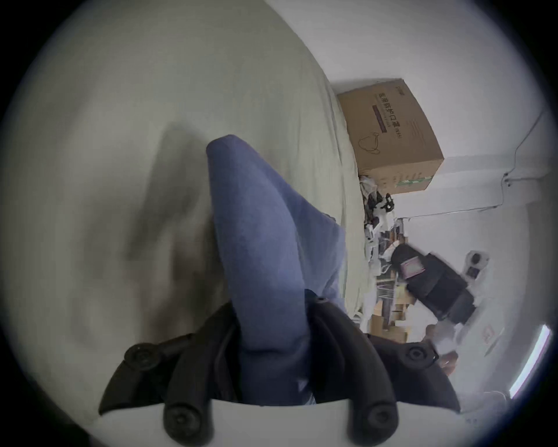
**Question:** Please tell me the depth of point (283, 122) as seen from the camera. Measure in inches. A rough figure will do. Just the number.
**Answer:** 7

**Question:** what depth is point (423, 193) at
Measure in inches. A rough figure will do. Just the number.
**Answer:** 86

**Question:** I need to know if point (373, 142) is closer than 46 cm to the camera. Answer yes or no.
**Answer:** no

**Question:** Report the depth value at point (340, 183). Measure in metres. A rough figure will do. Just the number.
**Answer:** 0.36

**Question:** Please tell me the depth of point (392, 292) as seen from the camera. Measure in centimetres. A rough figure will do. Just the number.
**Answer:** 232

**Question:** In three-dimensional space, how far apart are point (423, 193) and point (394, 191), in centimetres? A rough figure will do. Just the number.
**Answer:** 212

